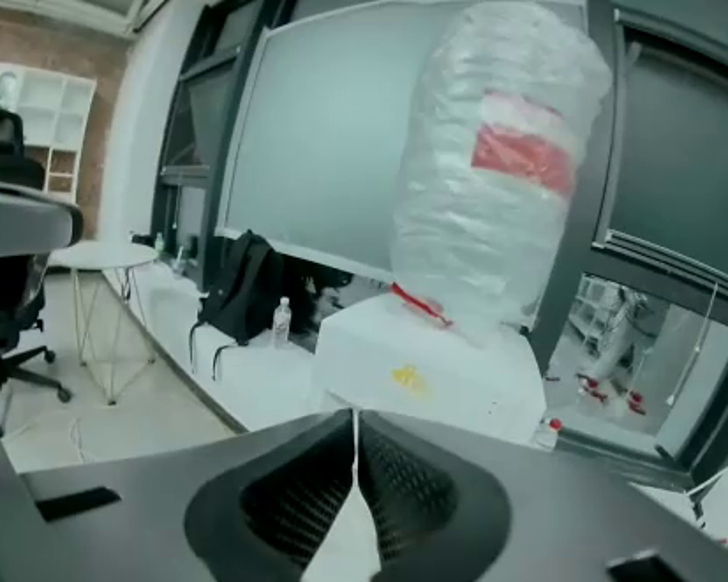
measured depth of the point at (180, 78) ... 165.8 cm
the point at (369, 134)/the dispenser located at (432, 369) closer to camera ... The dispenser located at (432, 369)
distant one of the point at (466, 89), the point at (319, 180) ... The point at (319, 180)
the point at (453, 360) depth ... 33.2 cm
